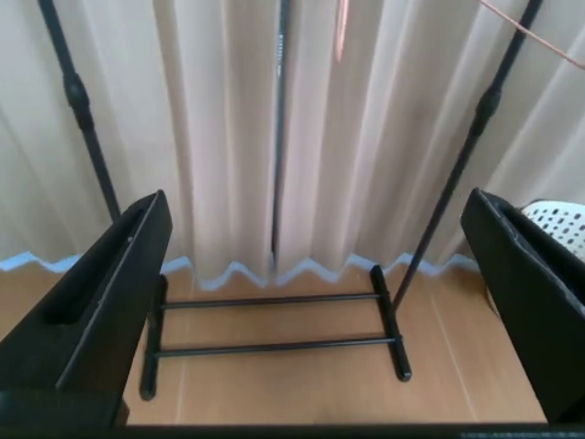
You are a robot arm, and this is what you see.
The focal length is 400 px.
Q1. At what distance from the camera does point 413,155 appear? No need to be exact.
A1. 1.08 m.

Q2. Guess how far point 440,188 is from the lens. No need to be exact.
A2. 1.22 m.

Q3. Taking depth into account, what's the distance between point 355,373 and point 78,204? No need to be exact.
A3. 0.97 m.

